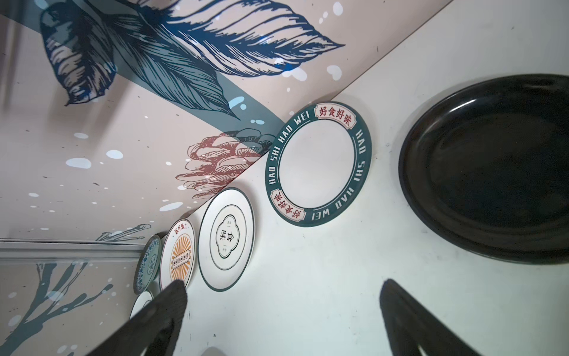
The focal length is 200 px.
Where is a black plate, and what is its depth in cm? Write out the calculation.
Pixel: (492, 172)
Edges: (483, 81), (483, 255)
Span in pixels = 255 − 81 = 174 px
Actual span ≈ 14.8 cm
Distance from the camera = focal length × actual span / span in pixels = 200 × 14.8 / 174 = 17.0 cm
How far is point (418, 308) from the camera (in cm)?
7.3
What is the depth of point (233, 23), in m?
0.236
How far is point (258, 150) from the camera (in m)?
0.412
